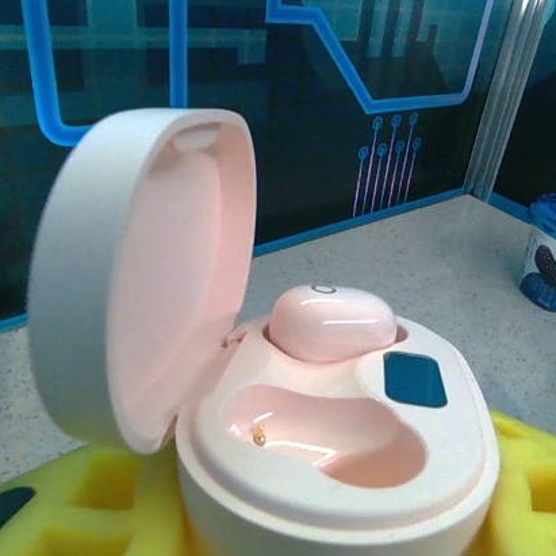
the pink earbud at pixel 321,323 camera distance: 7.9 cm
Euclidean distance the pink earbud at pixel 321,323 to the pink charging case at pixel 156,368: 2.5 cm
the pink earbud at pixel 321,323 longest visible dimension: 2.0 cm
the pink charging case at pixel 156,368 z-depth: 6.6 cm
